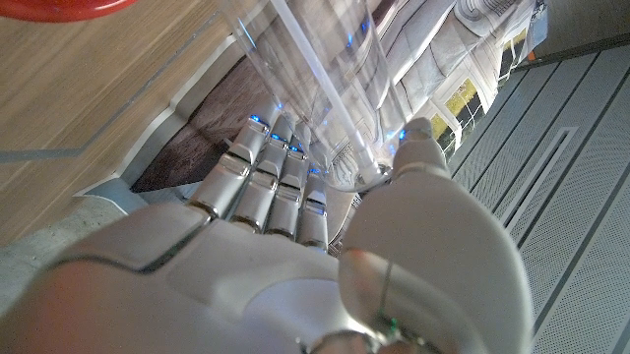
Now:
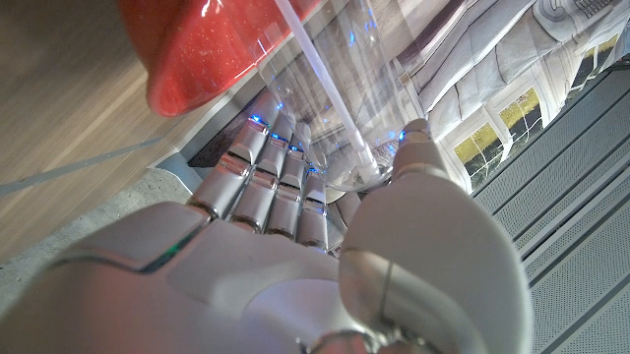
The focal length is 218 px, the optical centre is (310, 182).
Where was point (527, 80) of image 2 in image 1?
[462, 72]
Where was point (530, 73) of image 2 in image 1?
[463, 66]
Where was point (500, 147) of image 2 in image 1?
[452, 135]
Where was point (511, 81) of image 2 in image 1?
[449, 74]
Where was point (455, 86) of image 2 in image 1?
[401, 81]
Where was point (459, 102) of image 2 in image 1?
[407, 97]
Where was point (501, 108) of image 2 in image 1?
[446, 99]
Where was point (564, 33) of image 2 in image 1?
[483, 30]
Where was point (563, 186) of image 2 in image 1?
[514, 169]
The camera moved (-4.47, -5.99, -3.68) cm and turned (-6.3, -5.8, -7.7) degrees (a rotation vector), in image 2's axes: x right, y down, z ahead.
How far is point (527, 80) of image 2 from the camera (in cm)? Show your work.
Same point in image 1: (462, 72)
Lens distortion: small, but non-square pixels can throw off triangulation
Depth ≈ 79.5 cm
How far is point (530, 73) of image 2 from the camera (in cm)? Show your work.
Same point in image 1: (463, 66)
Lens distortion: small, but non-square pixels can throw off triangulation
Depth ≈ 79.2 cm
